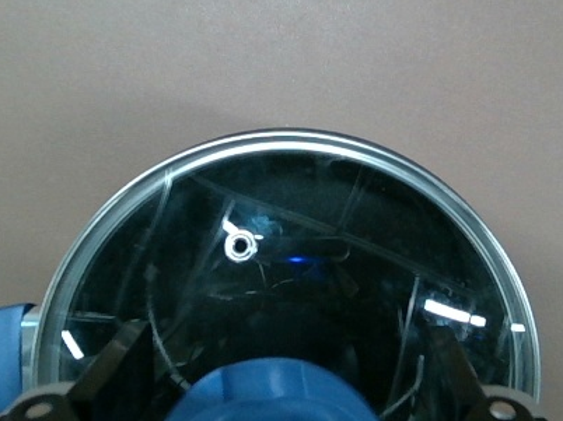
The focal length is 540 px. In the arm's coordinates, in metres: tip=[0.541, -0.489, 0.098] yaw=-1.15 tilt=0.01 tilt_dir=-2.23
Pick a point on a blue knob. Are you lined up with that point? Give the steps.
Blue knob: at (276, 410)
Spot straight below the gripper: (289, 342)
Error right in the picture: about -0.002 m
Error up in the picture: about -0.002 m
Picture right, in the arm's axes = (cos(yaw), sin(yaw)) = (cos(-1.15), sin(-1.15)) = (0.408, -0.913)
Picture up, in the arm's axes = (-sin(yaw), cos(yaw)) = (0.913, 0.408)
Move = error right * picture right + error up * picture up = -0.002 * (0.408, -0.913) + (-0.002) * (0.913, 0.408) = (-0.003, 0.001) m
Target = tip + move = (0.541, -0.489) + (-0.003, 0.001) = (0.538, -0.488) m
Length of the move = sqrt((-0.003)^2 + 0.001^2) = 0.003 m
Lined up (within 0.02 m)? 0.003 < 0.02, so yes
